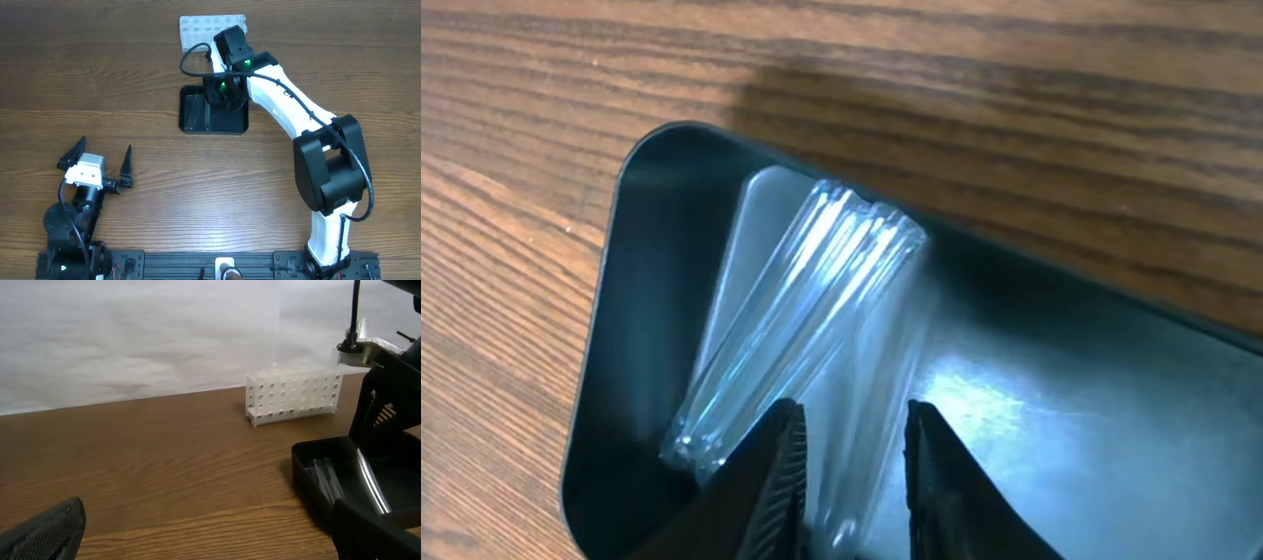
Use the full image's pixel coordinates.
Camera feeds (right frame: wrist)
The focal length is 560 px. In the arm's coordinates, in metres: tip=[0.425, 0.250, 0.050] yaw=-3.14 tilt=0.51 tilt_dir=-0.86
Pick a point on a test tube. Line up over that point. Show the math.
Test tube: at (872, 379)
Spot straight below the gripper: (930, 349)
Error right in the image ≈ -0.016 m
Error up in the image ≈ -0.011 m
Image right, in the arm's axes = (cos(yaw), sin(yaw)) = (cos(-3.14), sin(-3.14)) = (-1.000, -0.002)
Image up, in the arm's axes = (-sin(yaw), cos(yaw)) = (0.002, -1.000)
Move = error right · image right + error up · image up = -0.016 · (-1.000, -0.002) + (-0.011) · (0.002, -1.000) = (0.016, 0.011) m
Target = tip + move = (0.425, 0.250) + (0.016, 0.011) = (0.441, 0.261) m
Distance to move = √(0.016² + 0.011²) = 0.019 m
Lined up before the move (within 0.02 m)? 0.019 < 0.02, so yes
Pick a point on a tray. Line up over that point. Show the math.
Tray: at (609, 379)
Spot straight below the gripper: (930, 349)
Error right in the image ≈ -0.084 m
Error up in the image ≈ -0.011 m
Image right, in the arm's axes = (cos(yaw), sin(yaw)) = (cos(-3.14), sin(-3.14)) = (-1.000, -0.002)
Image up, in the arm's axes = (-sin(yaw), cos(yaw)) = (0.002, -1.000)
Move = error right · image right + error up · image up = -0.084 · (-1.000, -0.002) + (-0.011) · (0.002, -1.000) = (0.084, 0.011) m
Target = tip + move = (0.425, 0.250) + (0.084, 0.011) = (0.509, 0.261) m
Distance to move = √(0.084² + 0.011²) = 0.085 m
Lined up before the move (within 0.02 m)? 0.085 ≥ 0.02, so no
